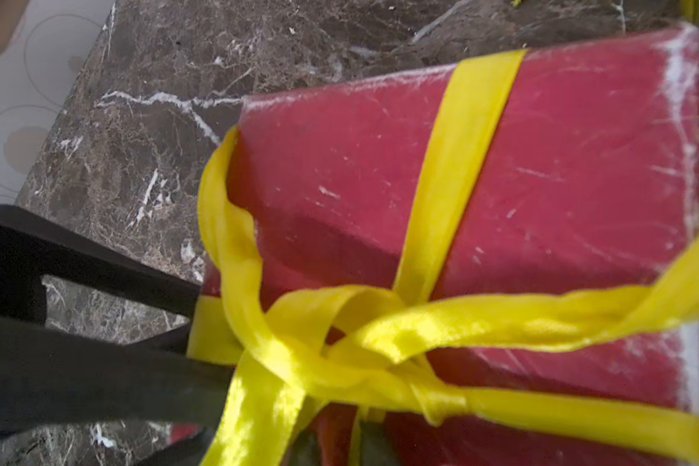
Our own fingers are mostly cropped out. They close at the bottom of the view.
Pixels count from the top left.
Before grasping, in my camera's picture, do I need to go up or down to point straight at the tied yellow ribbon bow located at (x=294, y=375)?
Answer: Up
